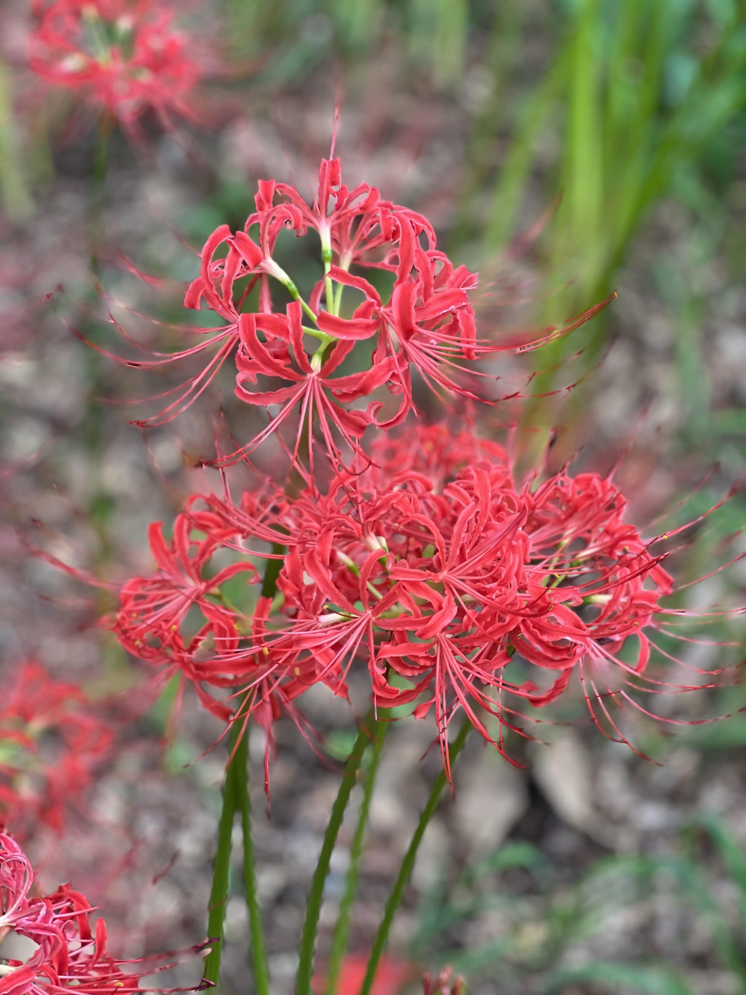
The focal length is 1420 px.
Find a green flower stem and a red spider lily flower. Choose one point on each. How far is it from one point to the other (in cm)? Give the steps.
Green flower stem: at (222, 870), depth ≈ 57.5 cm
Red spider lily flower: at (319, 318), depth ≈ 51.9 cm
Gap in the image plane ≈ 22.0 cm
Depth gap = 57.5 - 51.9 = 5.6 cm
Distance = sqrt(gap in the image plane^2 + depth gap^2) = sqrt(22.0^2 + 5.6^2) = 22.7 cm
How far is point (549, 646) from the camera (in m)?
0.53
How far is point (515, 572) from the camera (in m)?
0.52
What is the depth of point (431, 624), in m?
0.52
